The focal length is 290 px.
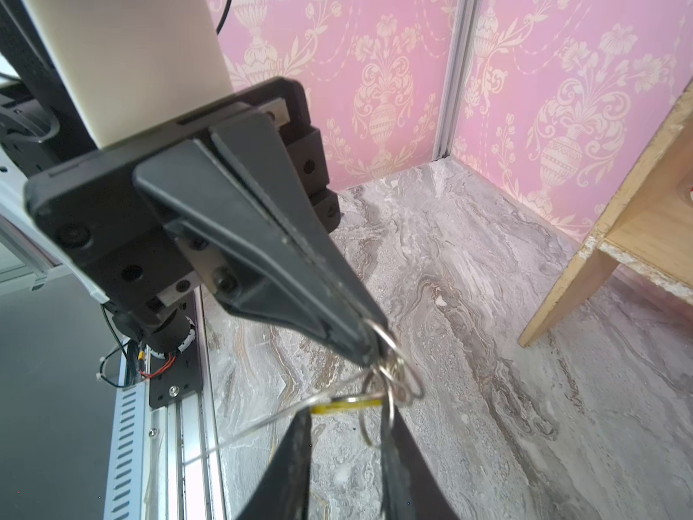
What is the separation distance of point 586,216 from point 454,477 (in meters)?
0.529

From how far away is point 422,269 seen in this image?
0.567 m

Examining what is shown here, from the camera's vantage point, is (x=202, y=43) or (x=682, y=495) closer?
(x=202, y=43)

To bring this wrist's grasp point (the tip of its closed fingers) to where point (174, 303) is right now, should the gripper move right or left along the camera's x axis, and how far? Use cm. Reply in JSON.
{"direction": "left", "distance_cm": 7.4}

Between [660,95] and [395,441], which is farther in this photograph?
[660,95]

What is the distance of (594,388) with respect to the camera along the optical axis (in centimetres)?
40.9

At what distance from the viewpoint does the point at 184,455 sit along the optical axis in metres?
0.380

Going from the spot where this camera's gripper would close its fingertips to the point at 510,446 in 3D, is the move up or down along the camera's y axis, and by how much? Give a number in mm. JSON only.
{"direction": "down", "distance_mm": 168}

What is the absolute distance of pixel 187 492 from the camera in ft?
1.163

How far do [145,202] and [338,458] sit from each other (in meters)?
0.379

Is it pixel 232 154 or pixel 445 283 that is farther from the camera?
pixel 445 283

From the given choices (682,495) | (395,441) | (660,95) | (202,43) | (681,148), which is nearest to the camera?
(395,441)

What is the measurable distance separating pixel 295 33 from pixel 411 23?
0.266 meters

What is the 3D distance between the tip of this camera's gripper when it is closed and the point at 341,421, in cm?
33.9

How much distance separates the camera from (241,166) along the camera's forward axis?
0.085 metres

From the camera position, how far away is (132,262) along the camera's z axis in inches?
3.92

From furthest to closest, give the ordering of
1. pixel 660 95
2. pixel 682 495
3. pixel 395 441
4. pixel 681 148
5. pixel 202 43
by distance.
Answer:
pixel 660 95 → pixel 682 495 → pixel 681 148 → pixel 202 43 → pixel 395 441

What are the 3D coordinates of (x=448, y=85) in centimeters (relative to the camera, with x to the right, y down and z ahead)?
(26.8, -42.9, 75.6)

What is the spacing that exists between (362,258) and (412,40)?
0.489m

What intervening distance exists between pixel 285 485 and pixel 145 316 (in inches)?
3.46

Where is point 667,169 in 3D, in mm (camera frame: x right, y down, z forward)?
(295, -78, 267)

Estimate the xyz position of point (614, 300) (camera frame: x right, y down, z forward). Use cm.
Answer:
(45.6, 6.4, 49.9)

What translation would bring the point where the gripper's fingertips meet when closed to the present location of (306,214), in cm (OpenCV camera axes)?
(-1.0, -6.0, -1.4)

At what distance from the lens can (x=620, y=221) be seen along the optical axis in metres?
0.287

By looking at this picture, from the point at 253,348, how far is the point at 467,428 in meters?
0.328

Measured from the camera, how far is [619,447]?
0.363m

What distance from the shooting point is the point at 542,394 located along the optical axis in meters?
0.407
